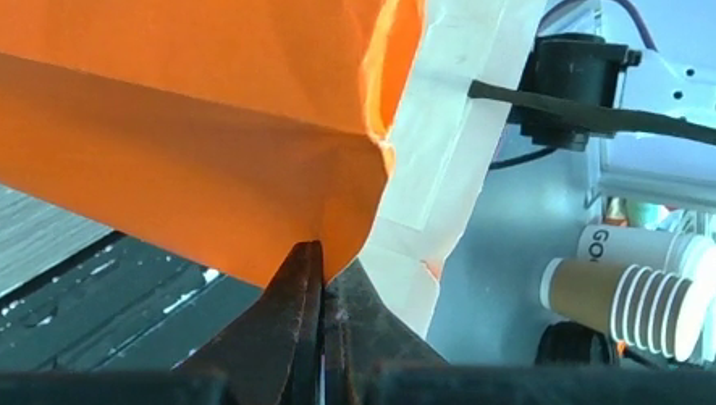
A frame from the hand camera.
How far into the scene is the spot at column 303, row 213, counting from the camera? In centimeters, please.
12.5cm
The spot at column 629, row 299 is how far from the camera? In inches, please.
30.7in
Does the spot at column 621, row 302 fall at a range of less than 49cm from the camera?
no
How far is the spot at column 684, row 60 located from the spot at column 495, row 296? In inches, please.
13.7in
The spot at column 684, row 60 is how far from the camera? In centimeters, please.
80.1cm
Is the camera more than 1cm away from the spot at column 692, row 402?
yes
